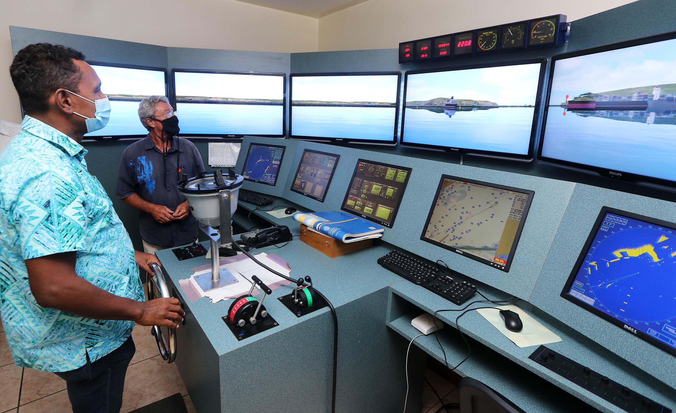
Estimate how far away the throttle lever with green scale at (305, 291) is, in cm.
136.2
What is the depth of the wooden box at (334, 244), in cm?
188.1
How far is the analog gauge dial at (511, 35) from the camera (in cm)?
224.4
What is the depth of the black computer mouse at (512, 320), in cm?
124.1
